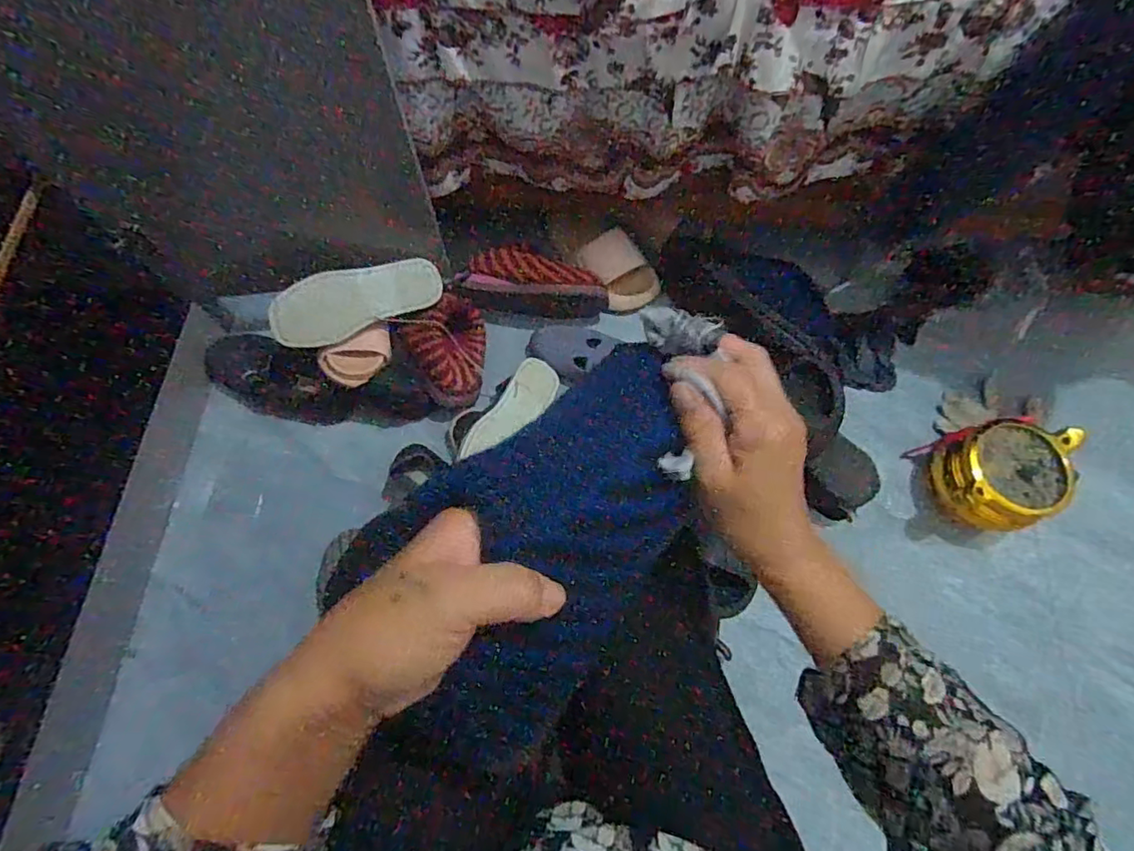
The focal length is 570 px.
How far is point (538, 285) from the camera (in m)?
0.802
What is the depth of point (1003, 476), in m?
0.713
